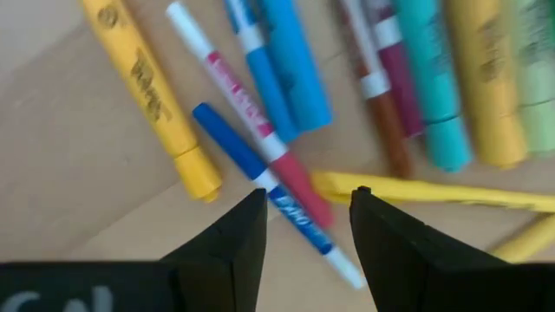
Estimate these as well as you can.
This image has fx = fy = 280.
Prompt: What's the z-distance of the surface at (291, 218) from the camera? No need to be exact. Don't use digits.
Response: Sixteen centimetres.

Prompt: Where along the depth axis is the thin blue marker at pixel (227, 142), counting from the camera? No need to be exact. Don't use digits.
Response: Fifteen centimetres.

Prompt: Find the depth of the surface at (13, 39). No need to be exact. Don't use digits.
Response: Fourteen centimetres.

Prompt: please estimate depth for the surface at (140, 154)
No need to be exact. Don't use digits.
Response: Sixteen centimetres.

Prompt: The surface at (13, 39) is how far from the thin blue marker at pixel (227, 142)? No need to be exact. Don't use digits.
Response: Twelve centimetres.

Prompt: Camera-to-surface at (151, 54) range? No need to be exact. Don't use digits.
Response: Fourteen centimetres.

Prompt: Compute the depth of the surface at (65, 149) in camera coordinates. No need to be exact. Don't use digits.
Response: Sixteen centimetres.

